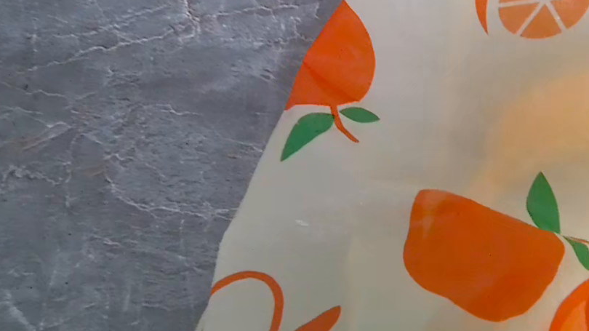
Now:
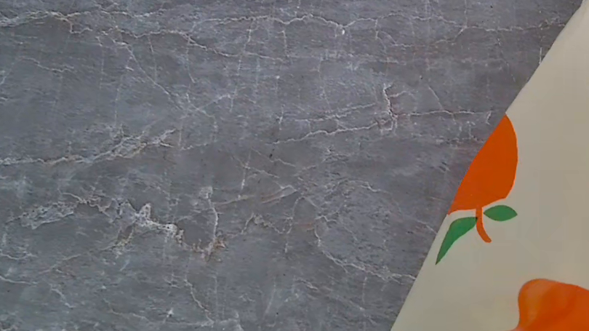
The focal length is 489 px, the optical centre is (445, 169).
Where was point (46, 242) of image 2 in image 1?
out of view
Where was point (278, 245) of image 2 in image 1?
[56, 199]
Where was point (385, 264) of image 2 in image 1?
[206, 200]
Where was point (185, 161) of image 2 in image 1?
out of view
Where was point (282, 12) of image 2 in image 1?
out of view
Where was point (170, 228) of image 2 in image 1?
out of view
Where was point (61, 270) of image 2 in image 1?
out of view
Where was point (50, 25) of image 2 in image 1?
out of view
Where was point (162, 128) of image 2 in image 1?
out of view
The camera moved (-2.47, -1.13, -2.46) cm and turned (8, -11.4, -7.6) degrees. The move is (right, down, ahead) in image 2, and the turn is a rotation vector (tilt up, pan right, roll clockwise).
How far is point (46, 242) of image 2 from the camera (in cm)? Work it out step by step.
Same point in image 1: out of view, so can't triangulate
Estimated depth ≈ 19.8 cm
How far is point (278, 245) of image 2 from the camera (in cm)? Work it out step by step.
Same point in image 1: (56, 199)
Lens distortion: small
Without the rotation = (56, 199) rotated by (-8, 11.4, 7.6) degrees = (187, 220)
Disparity in x = 187 - 278 = -91 px
Pixels from centre = 187 - 445 = -258 px
Depth = (focal length * move right - pixels from centre * move ahead) / disparity = (489 * (-2.47) - (-258) * (-2.46)) / (-91) = (-1207.83 - 634.68) / (-91) = -1842.51 / (-91) = 20.2 cm
